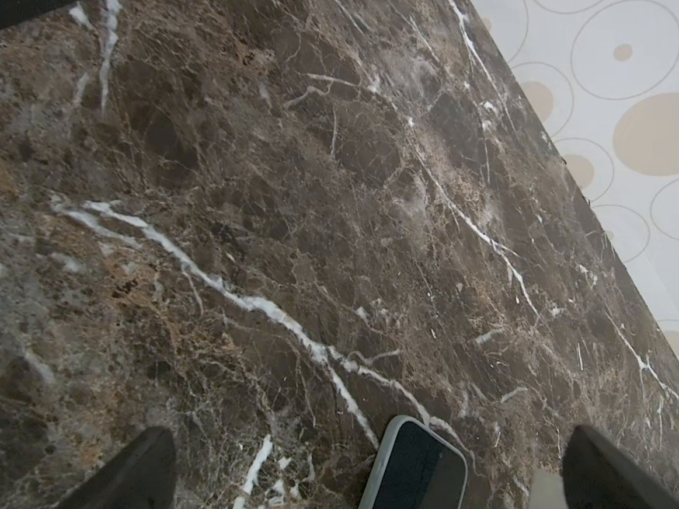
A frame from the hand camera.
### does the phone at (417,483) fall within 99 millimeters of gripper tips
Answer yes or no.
No.

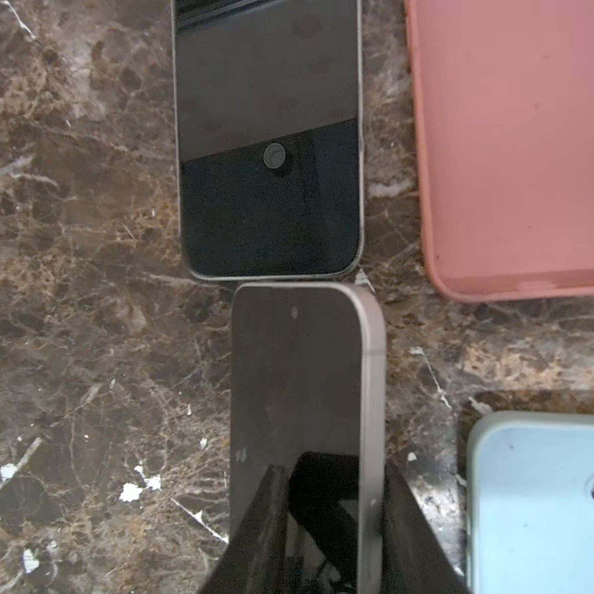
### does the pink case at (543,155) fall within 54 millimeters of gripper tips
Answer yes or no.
No.

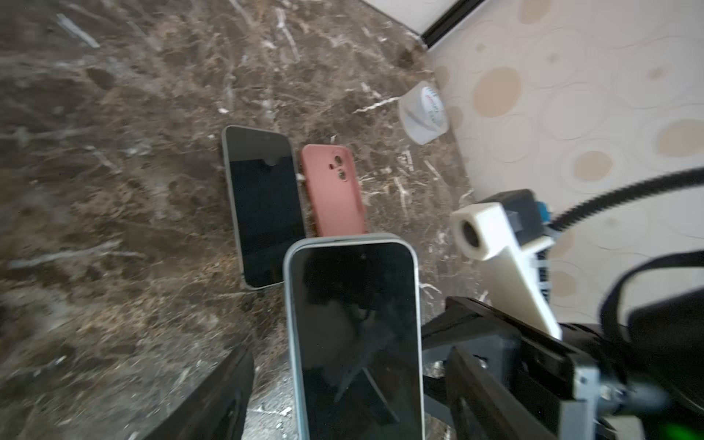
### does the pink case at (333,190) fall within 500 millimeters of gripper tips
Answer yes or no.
Yes.

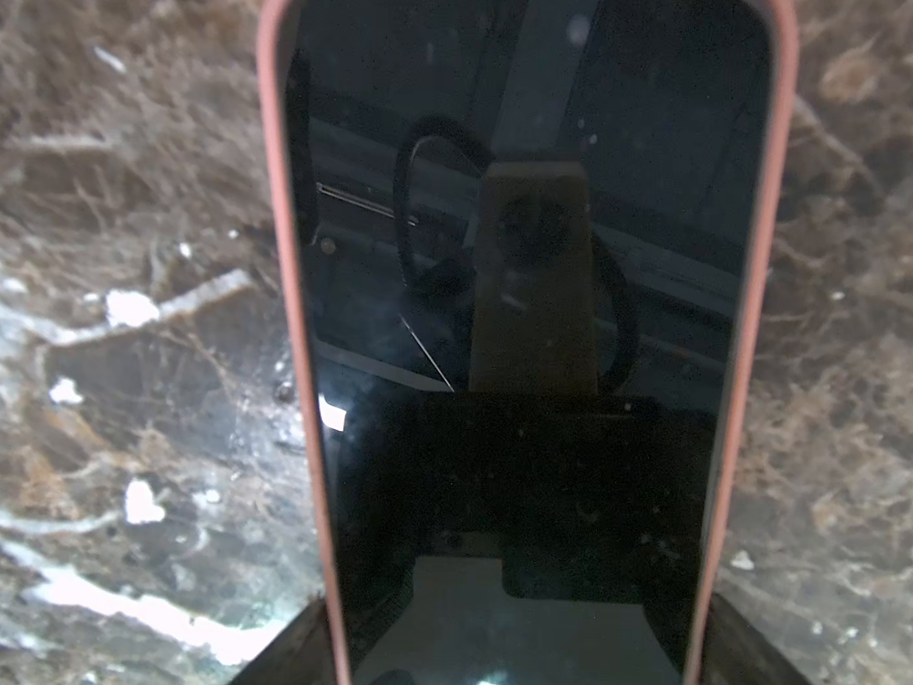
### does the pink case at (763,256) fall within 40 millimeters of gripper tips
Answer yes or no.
No.

